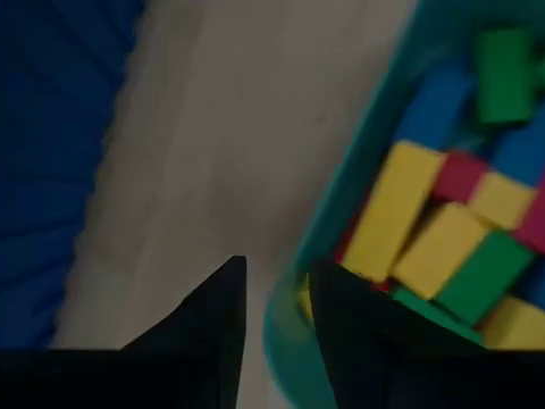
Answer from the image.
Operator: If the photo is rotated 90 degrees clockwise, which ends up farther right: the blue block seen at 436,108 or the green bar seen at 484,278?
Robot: The blue block
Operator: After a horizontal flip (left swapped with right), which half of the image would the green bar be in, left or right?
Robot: Left
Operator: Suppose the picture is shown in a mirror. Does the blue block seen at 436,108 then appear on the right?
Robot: No
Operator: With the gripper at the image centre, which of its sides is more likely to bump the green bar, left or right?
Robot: Right
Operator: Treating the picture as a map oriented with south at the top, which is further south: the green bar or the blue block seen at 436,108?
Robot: The blue block
